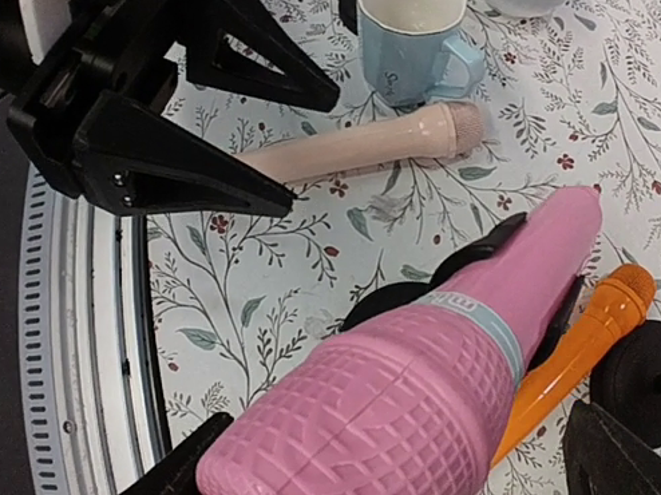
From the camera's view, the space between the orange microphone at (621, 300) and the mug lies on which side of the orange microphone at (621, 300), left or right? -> left
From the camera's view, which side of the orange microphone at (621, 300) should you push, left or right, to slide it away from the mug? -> left
